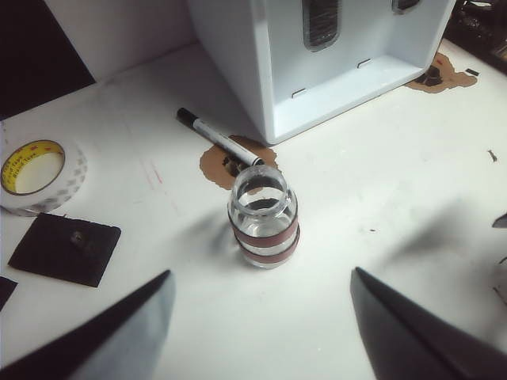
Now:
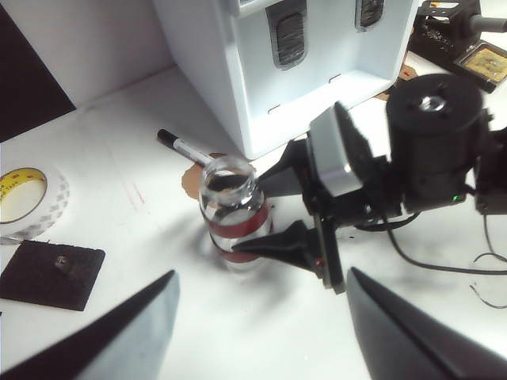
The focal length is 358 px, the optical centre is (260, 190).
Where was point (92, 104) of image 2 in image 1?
[111, 79]
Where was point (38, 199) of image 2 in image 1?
[56, 173]
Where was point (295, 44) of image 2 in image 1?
[328, 25]
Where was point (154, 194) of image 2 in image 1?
[171, 174]
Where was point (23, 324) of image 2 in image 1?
[37, 297]
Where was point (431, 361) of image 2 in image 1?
on the gripper
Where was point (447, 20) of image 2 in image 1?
[489, 6]
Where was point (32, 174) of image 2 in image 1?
[51, 147]
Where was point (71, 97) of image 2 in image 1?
[91, 71]
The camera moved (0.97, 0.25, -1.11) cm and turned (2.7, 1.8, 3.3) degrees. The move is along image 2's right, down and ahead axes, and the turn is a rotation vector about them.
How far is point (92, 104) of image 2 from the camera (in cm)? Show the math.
Same point in image 1: (111, 79)
Lens distortion: small
With the camera's turn undone = (111, 79) rotated by (-2.7, -1.8, -3.3) degrees = (94, 105)
Disparity in x = 94 - 92 = 2 px, too small to triangulate
Depth ~ 56.6 cm
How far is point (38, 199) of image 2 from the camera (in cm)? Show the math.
Same point in image 1: (56, 173)
Lens distortion: small
With the camera's turn undone = (56, 173) rotated by (-2.7, -1.8, -3.3) degrees = (41, 202)
Disparity in x = 41 - 38 = 3 px, too small to triangulate
Depth ~ 47.8 cm
